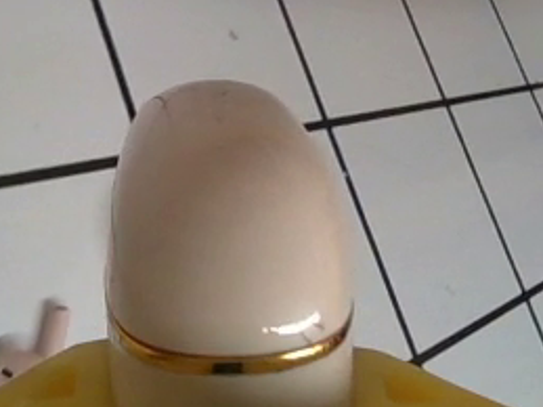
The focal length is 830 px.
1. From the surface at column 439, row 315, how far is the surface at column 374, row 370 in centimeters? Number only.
28
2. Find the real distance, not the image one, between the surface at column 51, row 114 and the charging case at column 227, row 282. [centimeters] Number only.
20
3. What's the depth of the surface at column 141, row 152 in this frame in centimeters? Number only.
8
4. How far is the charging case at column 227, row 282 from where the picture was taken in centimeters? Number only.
7
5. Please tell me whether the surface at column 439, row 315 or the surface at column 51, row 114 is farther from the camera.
surface at column 439, row 315
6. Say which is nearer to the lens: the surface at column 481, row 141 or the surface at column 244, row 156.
surface at column 244, row 156
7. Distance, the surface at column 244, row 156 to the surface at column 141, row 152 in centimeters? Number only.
1
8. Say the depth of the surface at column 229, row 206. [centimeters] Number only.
7
